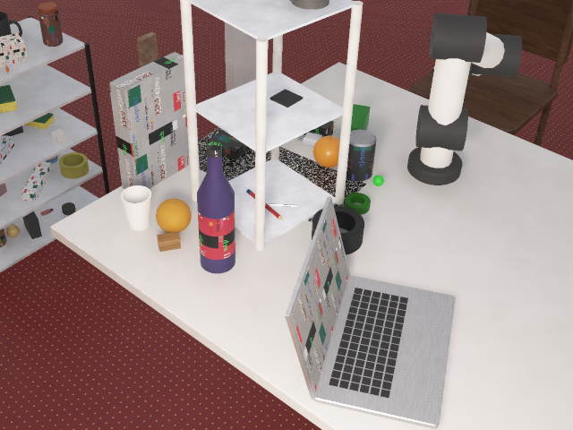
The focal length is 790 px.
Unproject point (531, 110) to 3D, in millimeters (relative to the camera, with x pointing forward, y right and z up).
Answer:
(2844, 884, 377)

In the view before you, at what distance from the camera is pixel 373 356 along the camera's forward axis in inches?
58.94

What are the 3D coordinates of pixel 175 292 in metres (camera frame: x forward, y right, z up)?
(1.631, -0.231, -0.160)

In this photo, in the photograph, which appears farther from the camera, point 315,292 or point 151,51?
point 151,51

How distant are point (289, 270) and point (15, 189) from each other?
60.31 inches

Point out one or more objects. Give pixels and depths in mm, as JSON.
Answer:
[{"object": "can", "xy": [361, 155], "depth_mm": 1895}, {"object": "box", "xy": [151, 122], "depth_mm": 1804}]

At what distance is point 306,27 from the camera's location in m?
4.348

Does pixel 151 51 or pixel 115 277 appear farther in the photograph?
pixel 151 51

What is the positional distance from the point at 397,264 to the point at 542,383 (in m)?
0.398

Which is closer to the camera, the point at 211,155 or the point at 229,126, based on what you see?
the point at 211,155

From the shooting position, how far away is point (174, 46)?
4.128 m

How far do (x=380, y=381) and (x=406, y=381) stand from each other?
0.153 ft

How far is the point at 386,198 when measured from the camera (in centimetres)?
190.1

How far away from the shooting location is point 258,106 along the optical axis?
1.508 meters

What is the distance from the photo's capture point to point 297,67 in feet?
13.087

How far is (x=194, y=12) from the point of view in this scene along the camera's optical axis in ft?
14.616

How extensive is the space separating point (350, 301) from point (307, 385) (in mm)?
262

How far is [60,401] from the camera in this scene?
2350 millimetres
